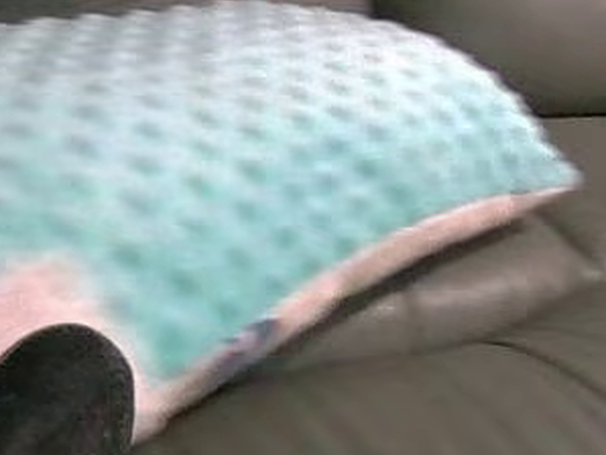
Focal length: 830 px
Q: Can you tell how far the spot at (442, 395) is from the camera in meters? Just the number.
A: 0.347
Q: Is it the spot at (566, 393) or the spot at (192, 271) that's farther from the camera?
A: spot at (566, 393)
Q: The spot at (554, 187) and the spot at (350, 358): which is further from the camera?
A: spot at (554, 187)
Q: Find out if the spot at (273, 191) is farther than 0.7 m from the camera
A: No
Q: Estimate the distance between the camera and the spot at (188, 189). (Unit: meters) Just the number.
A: 0.290
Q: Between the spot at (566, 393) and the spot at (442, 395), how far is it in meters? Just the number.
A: 0.062
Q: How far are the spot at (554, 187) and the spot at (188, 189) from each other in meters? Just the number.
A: 0.284
